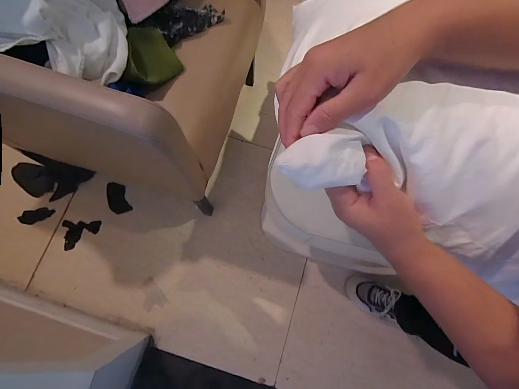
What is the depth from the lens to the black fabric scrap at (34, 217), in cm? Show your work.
Edges: (17, 218), (55, 211)
Physical size parallel to the image plane ≈ 14.5 cm
Size in the image = √((55 − 17)² + (218 − 211)²) = 39 px
Focal length ≈ 280 px
Distance from the camera = focal length × physical size / size in the image = 280 × 14.5 / 39 = 104.1 cm
